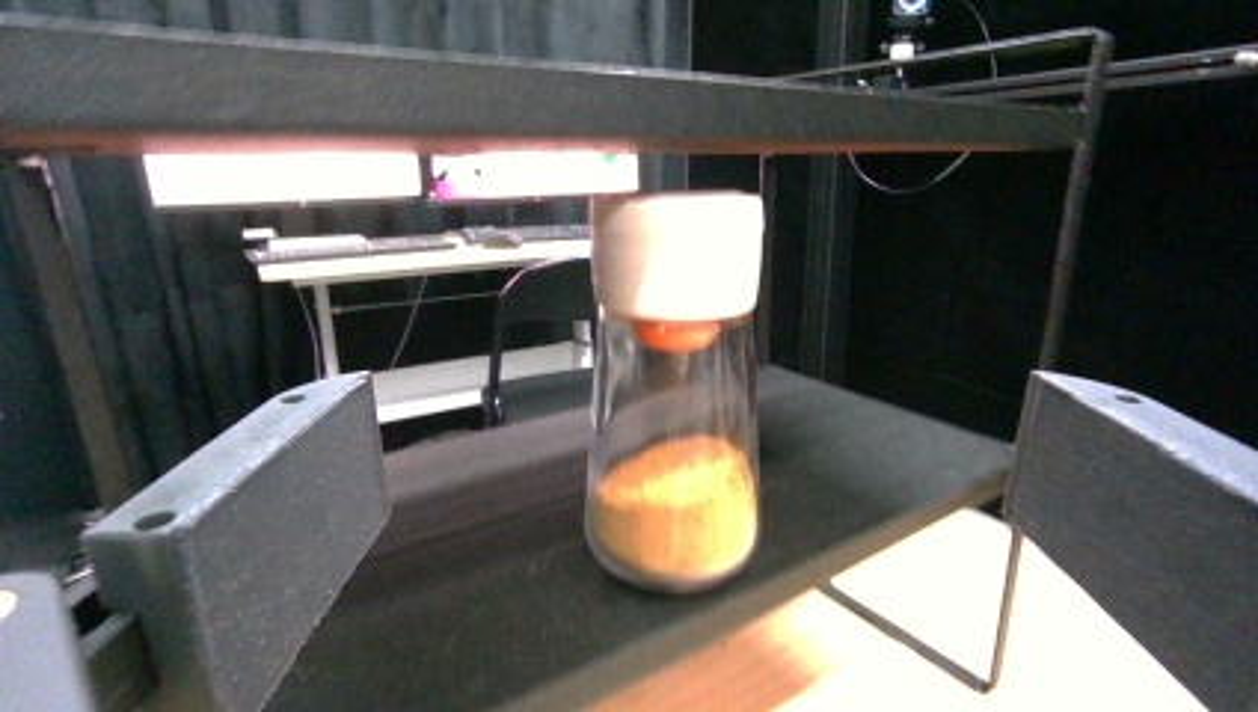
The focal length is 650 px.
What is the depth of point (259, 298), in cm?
169.2
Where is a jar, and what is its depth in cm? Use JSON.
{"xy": [674, 259], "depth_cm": 20.0}
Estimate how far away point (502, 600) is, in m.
0.23
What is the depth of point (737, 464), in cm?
22.8
